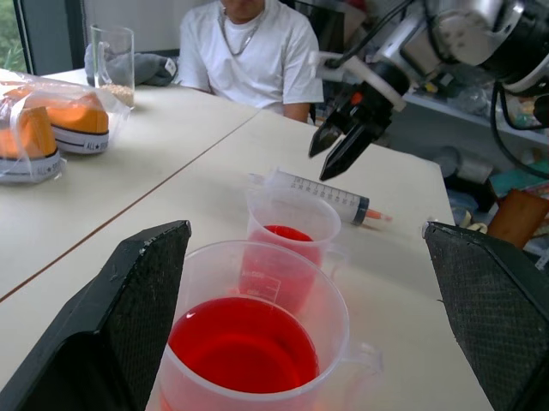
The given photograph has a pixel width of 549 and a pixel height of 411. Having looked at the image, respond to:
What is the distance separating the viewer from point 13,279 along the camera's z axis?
26.1 centimetres

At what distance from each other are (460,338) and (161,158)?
450mm

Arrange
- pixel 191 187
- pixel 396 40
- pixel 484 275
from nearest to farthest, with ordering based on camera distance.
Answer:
pixel 484 275
pixel 396 40
pixel 191 187

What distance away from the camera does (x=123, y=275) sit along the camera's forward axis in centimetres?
6.5

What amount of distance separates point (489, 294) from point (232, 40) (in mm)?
1001

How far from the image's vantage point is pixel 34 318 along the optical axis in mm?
239

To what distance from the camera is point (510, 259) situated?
6.9cm

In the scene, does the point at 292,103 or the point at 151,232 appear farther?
the point at 292,103

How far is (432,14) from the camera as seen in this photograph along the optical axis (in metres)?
0.301

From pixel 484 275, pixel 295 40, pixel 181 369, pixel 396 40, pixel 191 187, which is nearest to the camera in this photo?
pixel 484 275

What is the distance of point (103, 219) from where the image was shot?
0.342 meters

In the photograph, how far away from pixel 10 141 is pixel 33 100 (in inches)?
1.99

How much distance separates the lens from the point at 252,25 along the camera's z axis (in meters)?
0.912

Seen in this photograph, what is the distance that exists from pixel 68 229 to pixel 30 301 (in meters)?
0.089

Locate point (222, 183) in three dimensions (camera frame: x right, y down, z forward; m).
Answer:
(-0.070, -0.031, 0.447)

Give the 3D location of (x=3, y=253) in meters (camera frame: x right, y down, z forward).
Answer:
(-0.229, 0.039, 0.280)

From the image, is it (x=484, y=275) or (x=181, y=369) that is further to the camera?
(x=181, y=369)

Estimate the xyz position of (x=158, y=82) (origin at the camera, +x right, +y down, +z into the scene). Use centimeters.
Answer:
(-25.6, -27.2, 73.1)

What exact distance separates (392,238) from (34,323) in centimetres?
36.9

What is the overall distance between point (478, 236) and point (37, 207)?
38.7cm

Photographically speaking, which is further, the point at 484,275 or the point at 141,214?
the point at 141,214

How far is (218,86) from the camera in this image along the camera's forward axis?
982 millimetres

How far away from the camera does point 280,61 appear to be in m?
0.924
